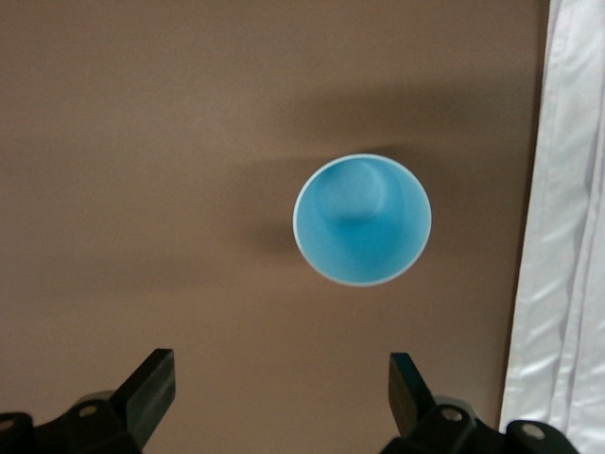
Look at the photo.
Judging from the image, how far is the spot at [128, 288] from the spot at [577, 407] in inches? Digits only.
16.4
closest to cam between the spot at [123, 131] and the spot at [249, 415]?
spot at [123, 131]
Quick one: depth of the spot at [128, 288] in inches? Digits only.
12.5
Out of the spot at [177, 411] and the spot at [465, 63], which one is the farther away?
spot at [177, 411]
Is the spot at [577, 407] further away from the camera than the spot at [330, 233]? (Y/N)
Y
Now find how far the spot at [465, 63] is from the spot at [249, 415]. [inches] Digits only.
13.9
